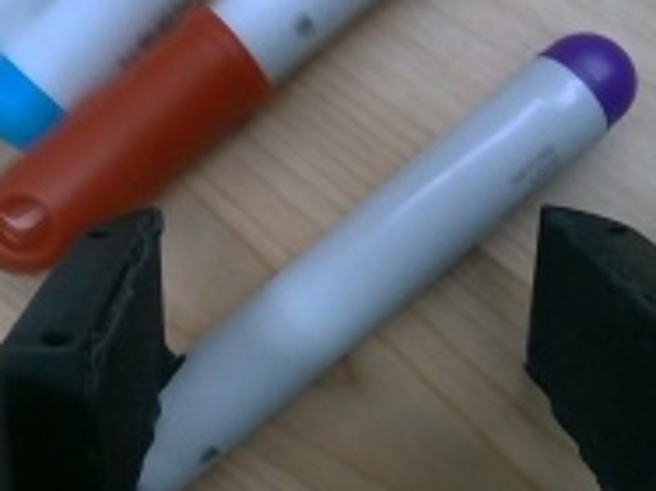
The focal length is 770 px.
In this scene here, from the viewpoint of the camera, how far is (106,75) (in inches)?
4.32

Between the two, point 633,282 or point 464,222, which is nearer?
point 633,282

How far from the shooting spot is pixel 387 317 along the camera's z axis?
0.109 m

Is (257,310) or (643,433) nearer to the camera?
(643,433)

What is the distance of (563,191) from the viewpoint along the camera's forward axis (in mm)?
118

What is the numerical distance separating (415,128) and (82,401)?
72 mm

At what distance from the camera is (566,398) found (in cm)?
8.8

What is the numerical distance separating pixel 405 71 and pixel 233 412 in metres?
0.058

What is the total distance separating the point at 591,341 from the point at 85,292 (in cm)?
5.2

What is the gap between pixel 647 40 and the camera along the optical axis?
0.120 meters

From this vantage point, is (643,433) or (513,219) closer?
(643,433)

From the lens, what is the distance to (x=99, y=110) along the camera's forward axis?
0.106 meters

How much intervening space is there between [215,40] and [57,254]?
0.124 feet

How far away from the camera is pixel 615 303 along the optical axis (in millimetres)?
77

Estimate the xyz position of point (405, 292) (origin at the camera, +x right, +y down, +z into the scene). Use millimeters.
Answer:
(10, 6, 107)

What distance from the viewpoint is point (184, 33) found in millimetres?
107

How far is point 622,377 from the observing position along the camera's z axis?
0.076 meters

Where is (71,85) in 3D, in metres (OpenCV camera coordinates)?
(-0.037, -0.023, 0.108)

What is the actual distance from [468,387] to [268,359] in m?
0.031

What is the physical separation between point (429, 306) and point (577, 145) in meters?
0.031

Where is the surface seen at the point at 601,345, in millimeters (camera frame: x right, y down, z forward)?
(28, 10, 80)
